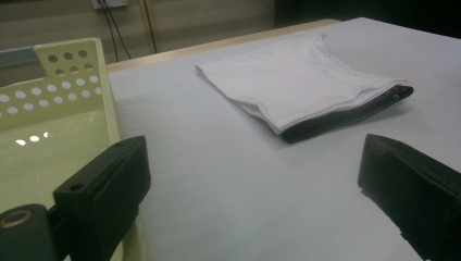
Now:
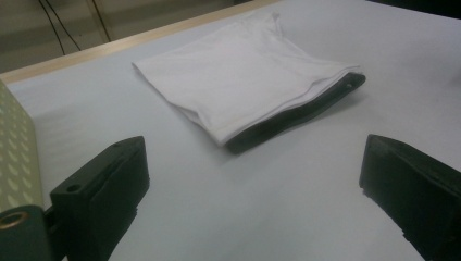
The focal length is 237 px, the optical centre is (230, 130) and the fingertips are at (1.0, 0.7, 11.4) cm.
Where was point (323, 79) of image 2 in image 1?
[371, 89]
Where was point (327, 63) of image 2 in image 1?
[374, 77]
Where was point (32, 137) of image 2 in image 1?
[116, 115]
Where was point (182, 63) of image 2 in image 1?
[239, 68]
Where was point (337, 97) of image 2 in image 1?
[384, 105]
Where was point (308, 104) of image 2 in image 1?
[356, 109]
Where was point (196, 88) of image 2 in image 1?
[253, 88]
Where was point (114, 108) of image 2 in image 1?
[180, 99]
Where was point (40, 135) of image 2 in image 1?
[122, 114]
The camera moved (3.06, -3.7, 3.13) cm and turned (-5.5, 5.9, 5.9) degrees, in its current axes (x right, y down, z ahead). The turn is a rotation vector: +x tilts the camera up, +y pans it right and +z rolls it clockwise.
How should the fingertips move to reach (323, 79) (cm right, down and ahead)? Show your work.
Match in image 1: (371, 89)
Lens distortion: small
Without the rotation = (371, 89) rotated by (5.5, -5.9, -5.9) degrees = (337, 55)
Shift in y = 55 - 79 = -24 px
Pixels from centre = 55 - 130 = -75 px
Depth = (focal length · move down - pixels from centre · move ahead) / shift = (237 · (-3.7) - (-75) · 3.13) / (-24) = (-876.9 - (-234.75)) / (-24) = -642.15 / (-24) = 26.8 cm
Right of the camera = (x - centre x) · depth / focal length = (323 - 230) · 26.8 / 237 = 10.5 cm
Down from the camera = (y - centre y) · depth / focal length = (79 - 130) · 26.8 / 237 = -5.8 cm
Offset = (right, down, depth) - fingertips = (10.5, -5.8, 26.8) - (1.0, 0.7, 11.4) = (9.5, -6.5, 15.4) cm
Between the fingers? no
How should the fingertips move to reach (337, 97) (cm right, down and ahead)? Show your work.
Match in image 1: (384, 105)
Lens distortion: small
Without the rotation = (384, 105) rotated by (5.5, -5.9, -5.9) degrees = (349, 70)
Shift in y = 70 - 97 = -27 px
Pixels from centre = 70 - 130 = -60 px
Depth = (focal length · move down - pixels from centre · move ahead) / shift = (237 · (-3.7) - (-60) · 3.13) / (-27) = (-876.9 - (-187.8)) / (-27) = -689.1 / (-27) = 25.5 cm
Right of the camera = (x - centre x) · depth / focal length = (337 - 230) · 25.5 / 237 = 11.5 cm
Down from the camera = (y - centre y) · depth / focal length = (97 - 130) · 25.5 / 237 = -3.6 cm
Offset = (right, down, depth) - fingertips = (11.5, -3.6, 25.5) - (1.0, 0.7, 11.4) = (10.5, -4.3, 14.1) cm
Between the fingers? no
